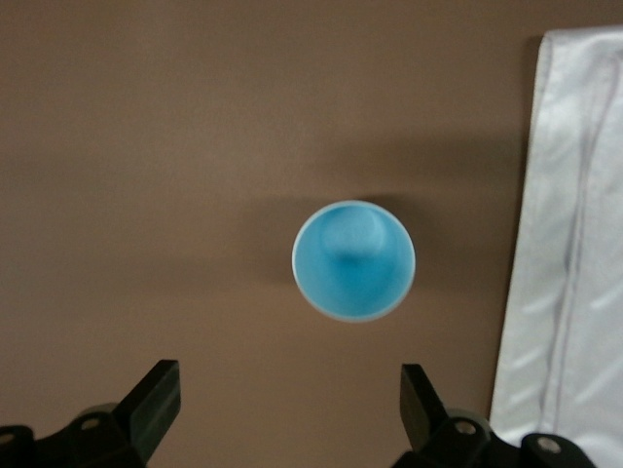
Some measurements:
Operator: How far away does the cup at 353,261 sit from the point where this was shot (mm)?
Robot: About 318 mm from the camera.
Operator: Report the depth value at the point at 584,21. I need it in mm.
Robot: About 266 mm from the camera.
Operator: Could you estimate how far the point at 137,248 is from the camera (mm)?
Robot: It's 340 mm away.
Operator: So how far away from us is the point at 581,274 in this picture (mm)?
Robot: I'd say 303 mm.
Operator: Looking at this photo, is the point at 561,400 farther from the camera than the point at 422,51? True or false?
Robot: True
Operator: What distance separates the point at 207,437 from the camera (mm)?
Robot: That's 376 mm.
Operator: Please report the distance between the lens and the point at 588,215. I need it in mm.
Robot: I'd estimate 292 mm.
